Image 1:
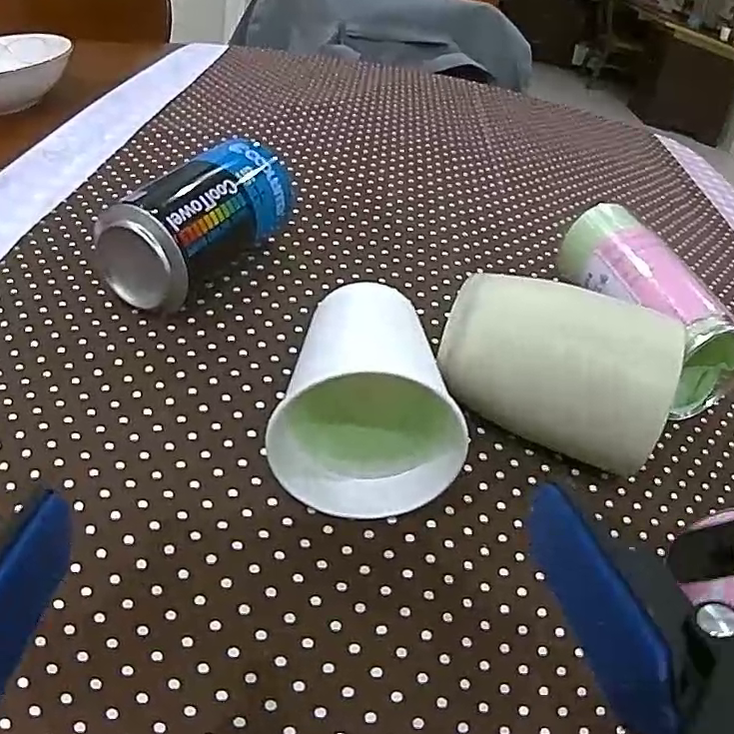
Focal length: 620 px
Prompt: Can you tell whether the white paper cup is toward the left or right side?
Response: right

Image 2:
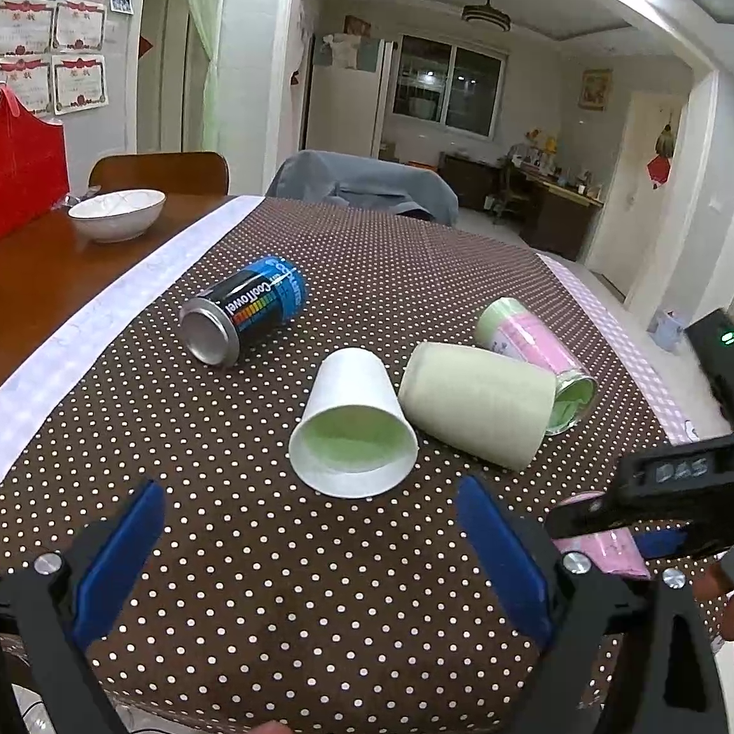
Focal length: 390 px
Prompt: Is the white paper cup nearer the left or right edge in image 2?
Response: right

